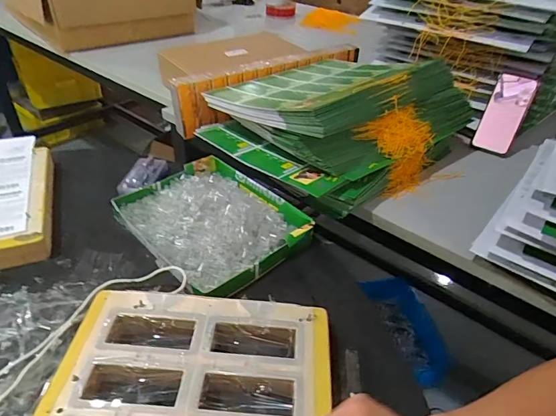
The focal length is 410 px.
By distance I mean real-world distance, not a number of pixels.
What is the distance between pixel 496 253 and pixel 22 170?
2.472 feet

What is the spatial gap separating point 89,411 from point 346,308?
1.022ft

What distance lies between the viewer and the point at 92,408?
386 mm

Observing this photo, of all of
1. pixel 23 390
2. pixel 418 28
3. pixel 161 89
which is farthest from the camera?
pixel 161 89

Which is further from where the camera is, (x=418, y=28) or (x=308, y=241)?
(x=418, y=28)

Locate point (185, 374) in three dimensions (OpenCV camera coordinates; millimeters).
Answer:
(-94, 170, 417)

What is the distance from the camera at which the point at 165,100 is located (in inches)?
42.06

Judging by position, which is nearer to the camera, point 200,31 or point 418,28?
point 418,28

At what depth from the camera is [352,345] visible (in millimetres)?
501

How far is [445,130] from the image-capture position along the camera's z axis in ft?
2.538

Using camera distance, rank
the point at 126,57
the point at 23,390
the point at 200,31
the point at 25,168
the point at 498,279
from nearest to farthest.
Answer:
the point at 23,390, the point at 498,279, the point at 25,168, the point at 126,57, the point at 200,31

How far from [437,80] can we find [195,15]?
3.649 feet

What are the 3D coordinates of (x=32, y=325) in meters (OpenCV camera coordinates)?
(-0.296, 0.142, 0.494)

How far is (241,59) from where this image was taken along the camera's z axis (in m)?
1.065

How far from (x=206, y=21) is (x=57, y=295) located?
146.6 cm

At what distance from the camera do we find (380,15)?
3.074ft

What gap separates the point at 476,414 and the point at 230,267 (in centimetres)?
34.0

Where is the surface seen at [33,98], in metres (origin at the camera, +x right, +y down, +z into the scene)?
(-1.370, -0.613, 2.291)

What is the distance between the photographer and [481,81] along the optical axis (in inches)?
35.26

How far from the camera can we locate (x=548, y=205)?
0.515m

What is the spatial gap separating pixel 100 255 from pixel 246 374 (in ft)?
0.992

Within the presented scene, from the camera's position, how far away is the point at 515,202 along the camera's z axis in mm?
592
